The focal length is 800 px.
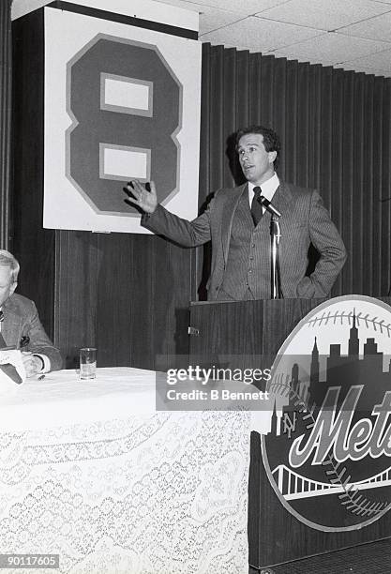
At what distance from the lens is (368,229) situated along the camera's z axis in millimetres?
6523

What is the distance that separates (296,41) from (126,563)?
411 cm

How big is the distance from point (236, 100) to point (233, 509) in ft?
12.1

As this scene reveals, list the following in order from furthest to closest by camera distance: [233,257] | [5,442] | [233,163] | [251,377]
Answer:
[233,163] > [233,257] > [251,377] > [5,442]

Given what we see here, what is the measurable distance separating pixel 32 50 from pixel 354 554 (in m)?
3.14

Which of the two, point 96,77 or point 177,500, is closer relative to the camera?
point 177,500

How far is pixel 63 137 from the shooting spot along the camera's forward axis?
442cm

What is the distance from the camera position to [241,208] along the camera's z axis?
3994 mm

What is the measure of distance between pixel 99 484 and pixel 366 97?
16.0 feet

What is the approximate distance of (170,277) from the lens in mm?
4926

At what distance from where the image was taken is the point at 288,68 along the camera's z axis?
19.7 feet

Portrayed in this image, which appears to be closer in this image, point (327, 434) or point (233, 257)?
point (327, 434)

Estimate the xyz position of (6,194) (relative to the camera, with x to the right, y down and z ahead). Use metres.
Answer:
(-1.06, -0.52, 4.46)

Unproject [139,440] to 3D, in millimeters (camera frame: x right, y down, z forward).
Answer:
(-180, 490, 2545)

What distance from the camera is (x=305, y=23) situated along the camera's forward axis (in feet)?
17.0

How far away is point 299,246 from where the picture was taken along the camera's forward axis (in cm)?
395

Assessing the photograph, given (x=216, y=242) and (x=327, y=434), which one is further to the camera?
(x=216, y=242)

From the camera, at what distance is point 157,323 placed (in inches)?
194

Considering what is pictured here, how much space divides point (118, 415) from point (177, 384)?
1.12 ft

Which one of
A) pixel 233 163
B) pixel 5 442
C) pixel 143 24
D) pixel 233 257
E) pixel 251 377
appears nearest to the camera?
pixel 5 442

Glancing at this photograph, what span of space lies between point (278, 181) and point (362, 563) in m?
1.82

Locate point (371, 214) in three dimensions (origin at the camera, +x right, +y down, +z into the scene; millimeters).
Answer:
(1445, -596, 6535)

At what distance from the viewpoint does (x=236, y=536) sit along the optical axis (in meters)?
2.77
